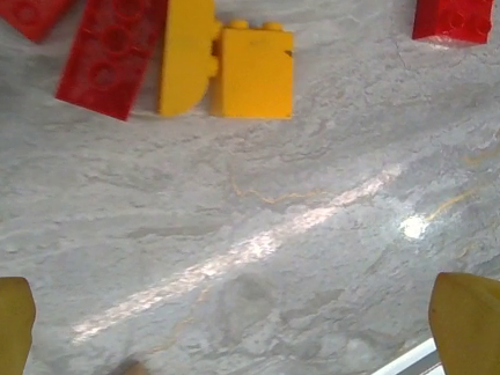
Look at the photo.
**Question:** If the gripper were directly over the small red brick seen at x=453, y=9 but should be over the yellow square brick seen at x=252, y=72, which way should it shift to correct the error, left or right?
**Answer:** left

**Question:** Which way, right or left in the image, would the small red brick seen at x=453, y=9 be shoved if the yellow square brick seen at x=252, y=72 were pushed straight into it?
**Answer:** right

